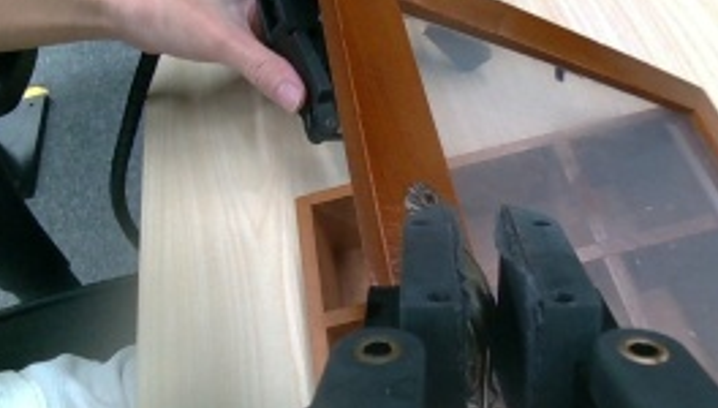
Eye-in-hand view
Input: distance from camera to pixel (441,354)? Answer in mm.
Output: About 78 mm
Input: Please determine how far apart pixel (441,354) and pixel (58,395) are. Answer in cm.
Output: About 38.4 cm
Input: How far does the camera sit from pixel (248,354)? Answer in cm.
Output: About 30.6 cm
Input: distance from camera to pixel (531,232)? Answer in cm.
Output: About 9.2 cm
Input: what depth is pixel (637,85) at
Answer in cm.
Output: About 26.8 cm
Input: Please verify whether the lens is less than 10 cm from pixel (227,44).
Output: No
